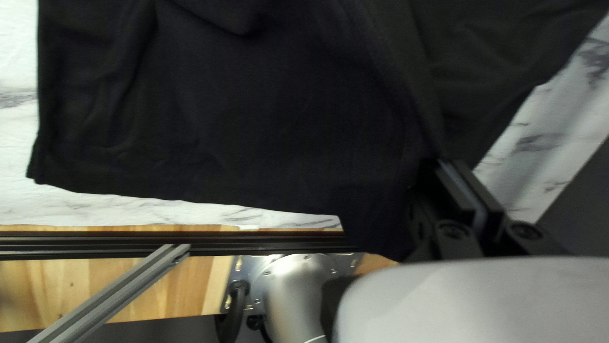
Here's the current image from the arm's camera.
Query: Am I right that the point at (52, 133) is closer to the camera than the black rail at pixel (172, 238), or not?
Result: yes
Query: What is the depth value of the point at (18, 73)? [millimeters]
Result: ~265 millimeters
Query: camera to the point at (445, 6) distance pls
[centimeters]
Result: ~33.2 centimeters
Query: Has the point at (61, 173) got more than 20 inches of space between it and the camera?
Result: no
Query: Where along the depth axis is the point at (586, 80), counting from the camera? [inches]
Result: ~17.8 inches
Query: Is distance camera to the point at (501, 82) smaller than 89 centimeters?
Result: yes
